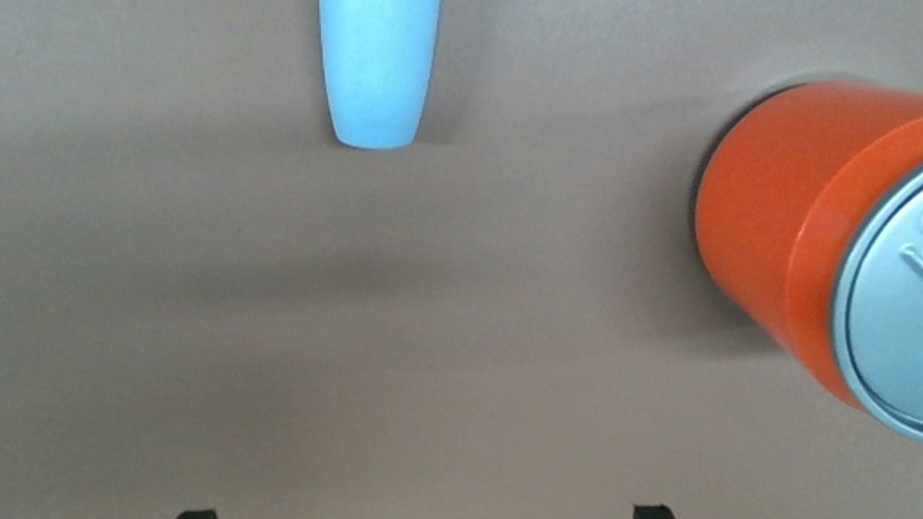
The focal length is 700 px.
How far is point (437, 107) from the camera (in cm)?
50.4
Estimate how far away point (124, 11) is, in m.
0.484
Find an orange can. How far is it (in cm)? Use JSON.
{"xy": [874, 218], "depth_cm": 32.3}
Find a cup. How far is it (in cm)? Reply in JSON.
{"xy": [379, 22], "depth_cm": 43.0}
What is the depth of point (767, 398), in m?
0.579
